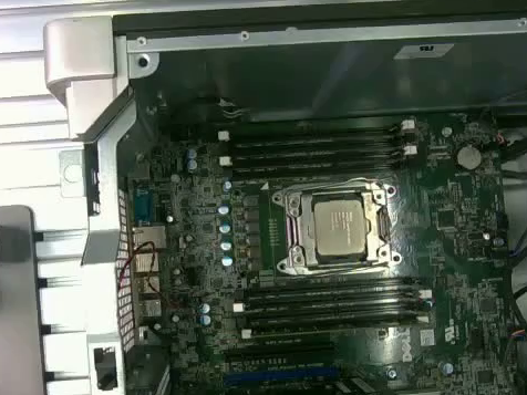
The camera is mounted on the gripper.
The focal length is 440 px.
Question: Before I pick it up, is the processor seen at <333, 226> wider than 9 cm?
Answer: no

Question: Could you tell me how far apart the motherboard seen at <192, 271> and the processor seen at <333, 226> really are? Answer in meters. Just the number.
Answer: 0.119

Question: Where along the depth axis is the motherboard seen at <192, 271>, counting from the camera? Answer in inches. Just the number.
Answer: 13.9

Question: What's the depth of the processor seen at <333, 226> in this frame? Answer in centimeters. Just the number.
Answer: 35.2

